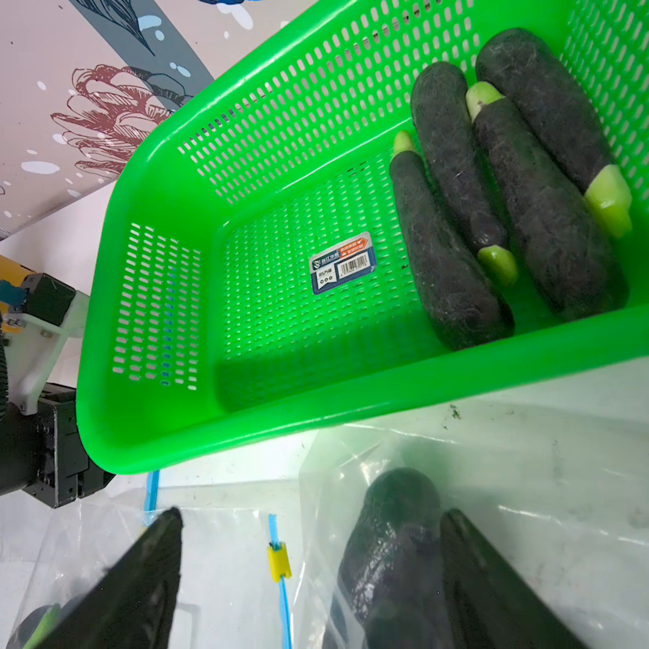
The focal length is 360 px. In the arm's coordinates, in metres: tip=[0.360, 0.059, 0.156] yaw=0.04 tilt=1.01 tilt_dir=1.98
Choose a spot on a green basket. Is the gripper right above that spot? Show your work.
Green basket: pixel (224, 359)
Where the gripper would land: (419, 519)
Error right in the image ≈ -0.164 m
Error up in the image ≈ 0.114 m
Image right, in the arm's axes = (cos(yaw), sin(yaw)) = (cos(0.04), sin(0.04)) = (0.999, 0.040)
Image up, in the arm's axes = (-sin(yaw), cos(yaw)) = (-0.040, 0.999)
Move = error right * image right + error up * image up = -0.164 * (0.999, 0.040) + 0.114 * (-0.040, 0.999) = (-0.168, 0.107) m
New position = tip + move = (0.360, 0.059) + (-0.168, 0.107) = (0.192, 0.166) m
Length of the move = sqrt((-0.168)^2 + 0.107^2) = 0.199 m
Lined up (within 0.02 m)? 0.199 >= 0.02, so no
